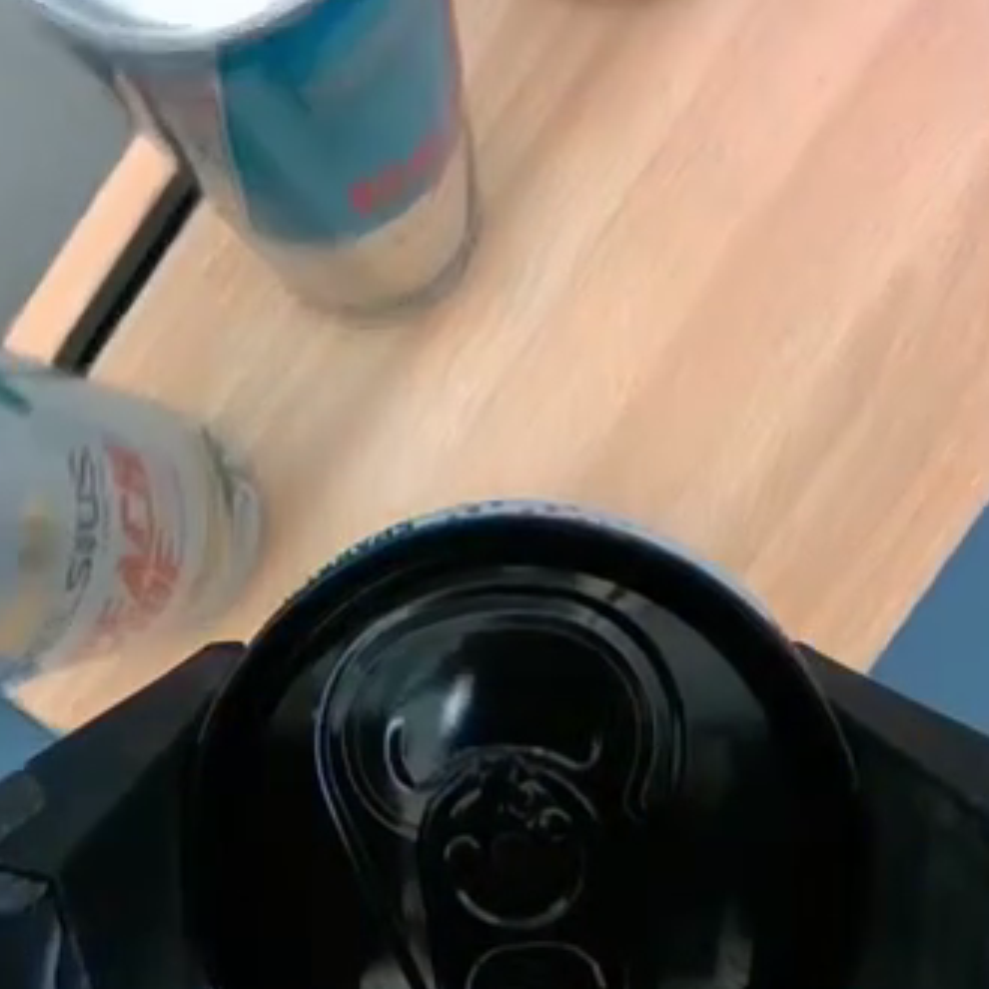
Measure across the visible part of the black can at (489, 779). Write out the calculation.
True size ≈ 5.6 cm
Edge pixels: (196, 779), (852, 779)
Size in pixels = 852 - 196 = 656 px
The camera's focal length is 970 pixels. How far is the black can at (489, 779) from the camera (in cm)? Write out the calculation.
Depth = focal length × true size / size in pixels = 970 × 5.6 / 656 = 8.3 cm
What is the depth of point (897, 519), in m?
0.22
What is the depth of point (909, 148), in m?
0.21
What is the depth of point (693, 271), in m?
0.22
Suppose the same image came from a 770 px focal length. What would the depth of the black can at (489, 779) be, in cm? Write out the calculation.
Depth = focal length × true size / size in pixels = 770 × 5.6 / 656 = 6.6 cm
